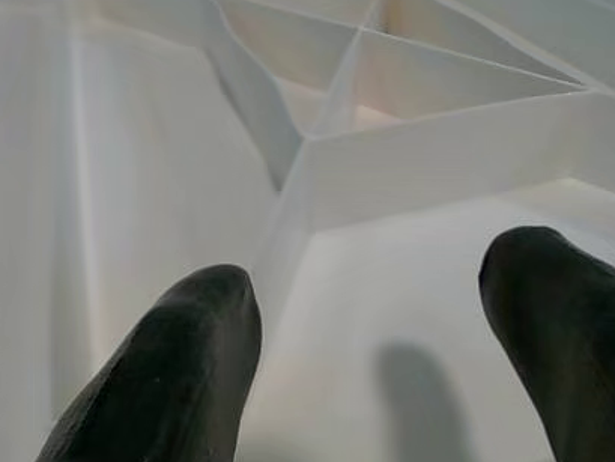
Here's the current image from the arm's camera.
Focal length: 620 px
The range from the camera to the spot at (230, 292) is 8.9 centimeters.
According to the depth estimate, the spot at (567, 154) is 20.3 centimeters from the camera.
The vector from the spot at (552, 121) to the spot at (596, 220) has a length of 3.5 centimeters.
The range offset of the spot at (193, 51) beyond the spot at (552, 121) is 9.7 centimeters.
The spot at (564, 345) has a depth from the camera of 7.7 centimeters.
